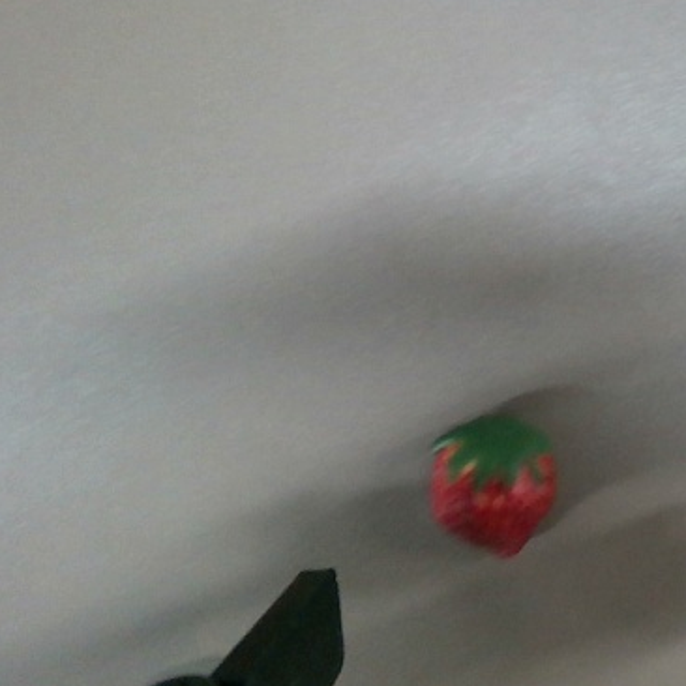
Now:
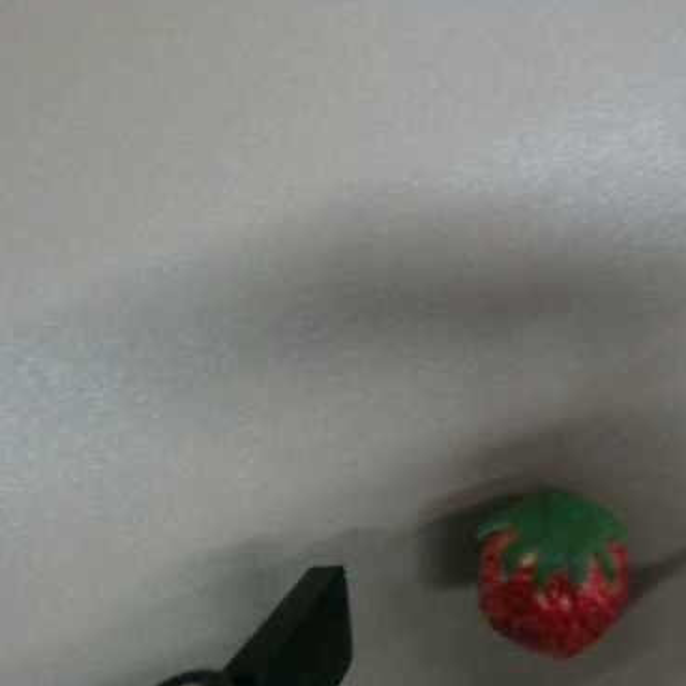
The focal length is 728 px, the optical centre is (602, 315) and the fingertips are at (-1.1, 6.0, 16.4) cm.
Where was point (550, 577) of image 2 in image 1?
[487, 481]
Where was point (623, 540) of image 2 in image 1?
[551, 453]
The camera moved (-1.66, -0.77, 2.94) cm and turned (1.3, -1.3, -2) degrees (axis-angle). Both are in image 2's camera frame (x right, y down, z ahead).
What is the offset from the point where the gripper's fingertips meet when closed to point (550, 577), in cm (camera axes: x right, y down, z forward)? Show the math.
Match in image 1: (487, 481)
Lens distortion: small
Without the rotation = (487, 481) rotated by (-1.3, 1.3, 2) degrees = (497, 494)
Parallax in y = 494 - 577 = -83 px
Pixels from centre = 494 - 315 = 179 px
Depth = (focal length * move down - pixels from centre * move ahead) / parallax = (728 * (-0.77) - 179 * 2.94) / (-83) = (-560.56 - 526.26) / (-83) = -1086.82 / (-83) = 13.1 cm
Right of the camera = (x - centre x) * depth / focal length = (550 - 602) * 13.1 / 728 = -0.9 cm
Down from the camera = (y - centre y) * depth / focal length = (577 - 315) * 13.1 / 728 = 4.7 cm
Offset = (right, down, depth) - fingertips = (-0.9, 4.7, 13.1) - (-1.1, 6.0, 16.4) = (0.2, -1.3, -3.3) cm
Is that point where the fingertips would close? maybe
